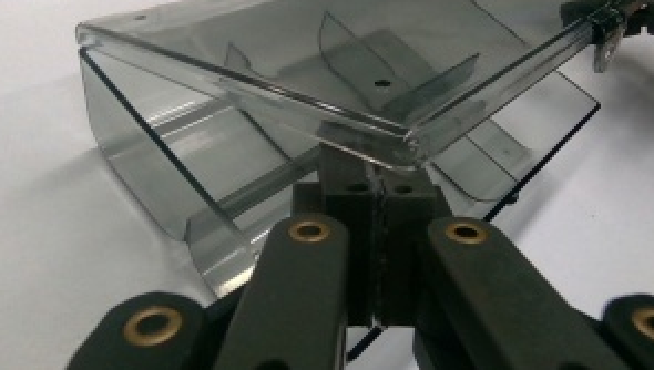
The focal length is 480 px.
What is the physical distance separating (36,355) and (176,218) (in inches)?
2.11

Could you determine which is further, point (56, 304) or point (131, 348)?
point (56, 304)

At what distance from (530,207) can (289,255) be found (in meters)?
0.196

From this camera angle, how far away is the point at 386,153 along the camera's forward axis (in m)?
0.094

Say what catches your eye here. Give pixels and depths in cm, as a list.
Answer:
- divided tray (147,142): 14.0 cm

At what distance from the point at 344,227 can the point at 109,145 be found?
0.124 metres

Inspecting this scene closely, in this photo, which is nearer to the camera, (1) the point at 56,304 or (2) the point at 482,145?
(1) the point at 56,304

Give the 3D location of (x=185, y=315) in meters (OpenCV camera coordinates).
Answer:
(-0.018, 0.017, 0.063)

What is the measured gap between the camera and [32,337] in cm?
13.9

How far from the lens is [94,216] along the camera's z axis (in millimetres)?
166

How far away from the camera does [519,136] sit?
255 millimetres

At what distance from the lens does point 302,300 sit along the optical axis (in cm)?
6.3

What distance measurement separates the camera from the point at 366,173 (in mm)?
92

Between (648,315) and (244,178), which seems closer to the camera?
(648,315)

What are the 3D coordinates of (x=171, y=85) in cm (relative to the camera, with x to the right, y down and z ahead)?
(-6.6, -4.3, 20.4)

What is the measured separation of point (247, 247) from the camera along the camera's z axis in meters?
0.126

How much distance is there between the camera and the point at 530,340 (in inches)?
2.17

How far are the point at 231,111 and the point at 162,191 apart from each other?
68 millimetres
